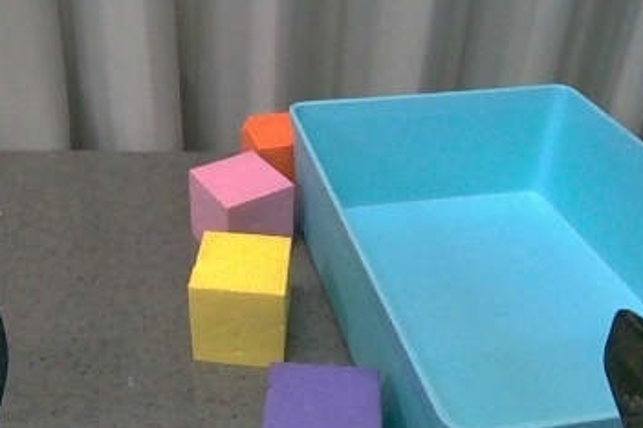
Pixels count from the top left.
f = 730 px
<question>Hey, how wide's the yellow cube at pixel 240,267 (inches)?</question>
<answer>2.3 in</answer>
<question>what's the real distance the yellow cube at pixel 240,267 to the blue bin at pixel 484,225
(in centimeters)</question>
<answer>24.6 cm</answer>
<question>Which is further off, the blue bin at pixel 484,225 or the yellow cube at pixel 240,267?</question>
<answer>the blue bin</answer>
